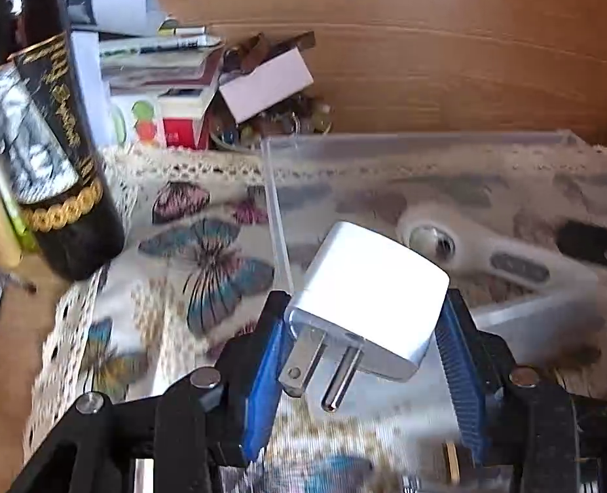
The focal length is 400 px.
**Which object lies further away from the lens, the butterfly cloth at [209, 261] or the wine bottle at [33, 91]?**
The butterfly cloth.

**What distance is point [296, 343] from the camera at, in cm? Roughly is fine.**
10 cm or so.

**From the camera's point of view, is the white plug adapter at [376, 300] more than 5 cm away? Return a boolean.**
true

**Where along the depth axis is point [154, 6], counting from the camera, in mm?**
Somewhere near 290 mm.

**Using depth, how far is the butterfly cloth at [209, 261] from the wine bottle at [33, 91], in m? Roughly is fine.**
I get 0.15 m.

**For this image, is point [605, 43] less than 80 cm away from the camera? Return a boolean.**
true

